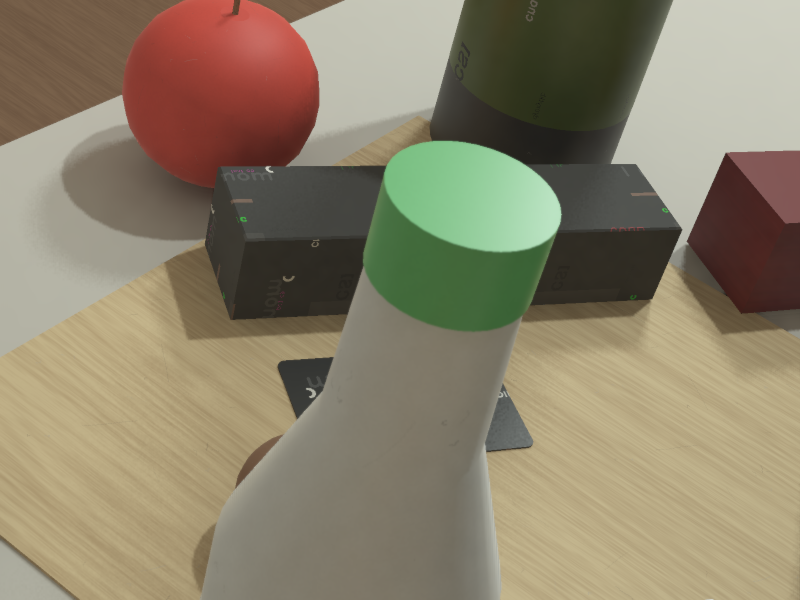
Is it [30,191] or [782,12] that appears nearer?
[30,191]

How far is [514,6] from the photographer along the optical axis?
60.4 centimetres

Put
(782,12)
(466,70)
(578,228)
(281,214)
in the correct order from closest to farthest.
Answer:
(281,214)
(578,228)
(466,70)
(782,12)

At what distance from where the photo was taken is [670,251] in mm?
600

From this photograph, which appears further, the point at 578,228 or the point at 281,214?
the point at 578,228

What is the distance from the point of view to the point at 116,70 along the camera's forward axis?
1798 mm

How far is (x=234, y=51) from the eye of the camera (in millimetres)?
562

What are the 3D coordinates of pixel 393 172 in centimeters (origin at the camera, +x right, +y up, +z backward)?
(-0.1, 2.1, -23.6)

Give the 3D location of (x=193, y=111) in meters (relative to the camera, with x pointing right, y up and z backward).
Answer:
(-0.081, 0.074, -0.560)

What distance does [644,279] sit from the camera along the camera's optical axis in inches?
23.88

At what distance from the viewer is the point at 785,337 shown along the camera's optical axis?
61.9cm

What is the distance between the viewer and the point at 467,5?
0.63m

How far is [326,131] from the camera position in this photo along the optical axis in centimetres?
66.5

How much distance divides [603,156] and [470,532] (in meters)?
0.41

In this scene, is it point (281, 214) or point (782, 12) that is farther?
point (782, 12)

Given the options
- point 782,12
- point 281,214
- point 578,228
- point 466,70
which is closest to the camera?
point 281,214

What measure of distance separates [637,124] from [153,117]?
27.4cm

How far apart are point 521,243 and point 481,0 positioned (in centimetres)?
41.0

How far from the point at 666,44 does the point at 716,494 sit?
35.1 centimetres

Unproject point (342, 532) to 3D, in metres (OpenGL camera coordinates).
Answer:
(-0.010, -0.042, -0.261)

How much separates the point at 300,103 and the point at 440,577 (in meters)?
0.34

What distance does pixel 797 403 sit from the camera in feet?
1.92

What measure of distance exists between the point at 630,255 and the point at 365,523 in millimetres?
354
